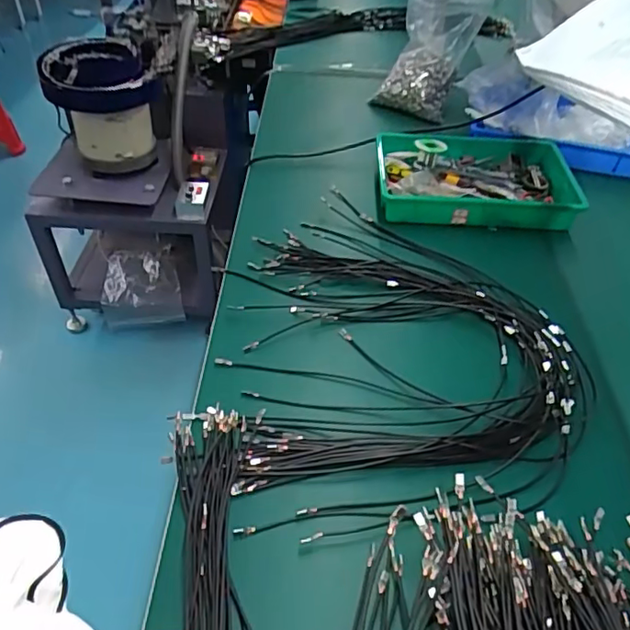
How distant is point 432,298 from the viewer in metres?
0.876

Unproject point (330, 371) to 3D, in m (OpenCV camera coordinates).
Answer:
(0.021, 0.078, 0.784)

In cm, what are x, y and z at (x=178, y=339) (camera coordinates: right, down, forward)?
(-41.6, 7.4, 174.0)

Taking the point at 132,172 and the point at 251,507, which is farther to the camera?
the point at 132,172

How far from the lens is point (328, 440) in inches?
27.40

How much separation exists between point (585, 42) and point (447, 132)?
660 mm

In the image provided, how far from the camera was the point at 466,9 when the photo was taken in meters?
1.141

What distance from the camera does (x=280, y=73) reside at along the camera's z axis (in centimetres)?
140.0

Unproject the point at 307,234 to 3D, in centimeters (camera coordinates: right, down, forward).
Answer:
(-1.3, -13.8, 98.3)

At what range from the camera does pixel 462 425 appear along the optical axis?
69.7 cm

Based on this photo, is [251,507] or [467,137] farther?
[467,137]

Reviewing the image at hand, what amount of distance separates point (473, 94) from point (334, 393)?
0.760 m

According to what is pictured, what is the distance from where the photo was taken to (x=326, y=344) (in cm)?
81.8

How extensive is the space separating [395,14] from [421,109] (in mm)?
397

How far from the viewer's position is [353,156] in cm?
116.0

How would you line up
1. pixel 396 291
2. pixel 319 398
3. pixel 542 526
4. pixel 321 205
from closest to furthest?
pixel 542 526 → pixel 319 398 → pixel 396 291 → pixel 321 205

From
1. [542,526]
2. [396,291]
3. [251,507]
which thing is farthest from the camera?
[396,291]

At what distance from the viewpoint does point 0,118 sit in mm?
2321

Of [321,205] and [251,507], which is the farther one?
[321,205]

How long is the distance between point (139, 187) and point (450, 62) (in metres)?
0.818

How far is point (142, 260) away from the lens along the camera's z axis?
1.783 metres

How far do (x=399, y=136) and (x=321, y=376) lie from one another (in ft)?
1.920

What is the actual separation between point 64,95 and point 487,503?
1.220m
